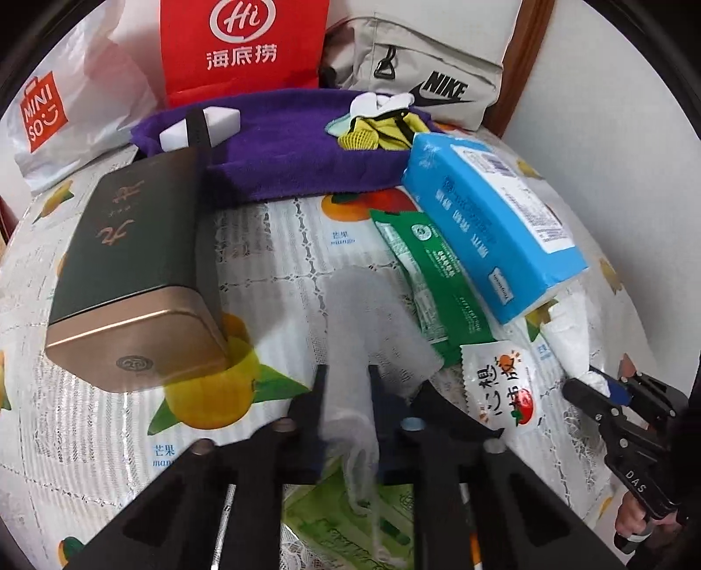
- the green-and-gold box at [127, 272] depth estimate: 7 cm.
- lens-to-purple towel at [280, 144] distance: 24 cm.
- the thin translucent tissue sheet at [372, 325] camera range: 14 cm.
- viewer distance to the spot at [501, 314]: 16 cm.
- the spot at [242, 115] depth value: 26 cm.
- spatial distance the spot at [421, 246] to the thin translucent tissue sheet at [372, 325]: 8 cm.
